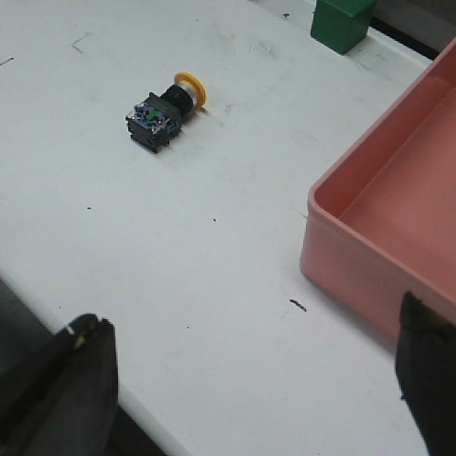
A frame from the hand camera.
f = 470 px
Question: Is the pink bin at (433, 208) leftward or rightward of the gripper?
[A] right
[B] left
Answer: [A] right

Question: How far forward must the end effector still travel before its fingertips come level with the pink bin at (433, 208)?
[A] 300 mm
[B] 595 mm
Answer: [A] 300 mm

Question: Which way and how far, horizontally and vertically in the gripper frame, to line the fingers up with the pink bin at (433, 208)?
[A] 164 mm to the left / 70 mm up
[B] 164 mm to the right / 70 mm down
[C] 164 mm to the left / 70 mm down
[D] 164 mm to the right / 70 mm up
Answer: [B] 164 mm to the right / 70 mm down

